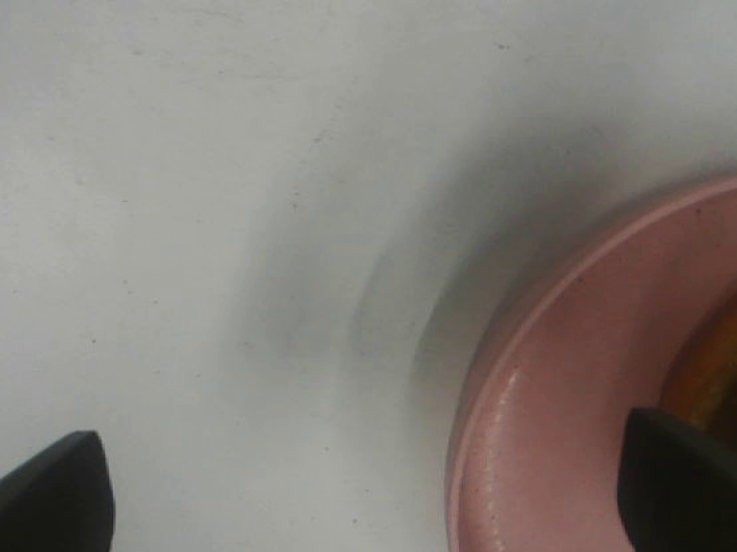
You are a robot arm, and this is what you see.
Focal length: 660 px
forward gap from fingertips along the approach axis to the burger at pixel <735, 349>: 9 cm
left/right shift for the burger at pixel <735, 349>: Right 12 cm
